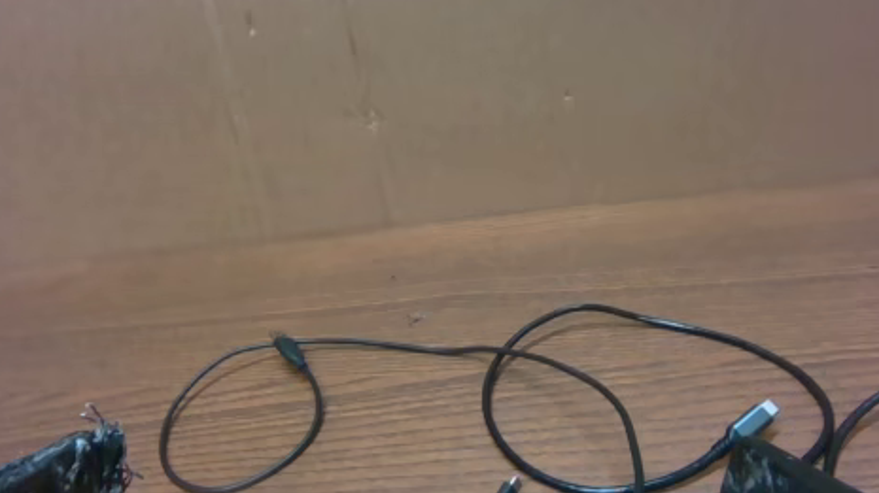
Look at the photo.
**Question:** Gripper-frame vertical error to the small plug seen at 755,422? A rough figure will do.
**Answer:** down: 14 centimetres

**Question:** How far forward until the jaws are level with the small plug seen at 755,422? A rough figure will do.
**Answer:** about 17 centimetres

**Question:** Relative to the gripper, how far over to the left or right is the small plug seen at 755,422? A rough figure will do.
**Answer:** right: 16 centimetres

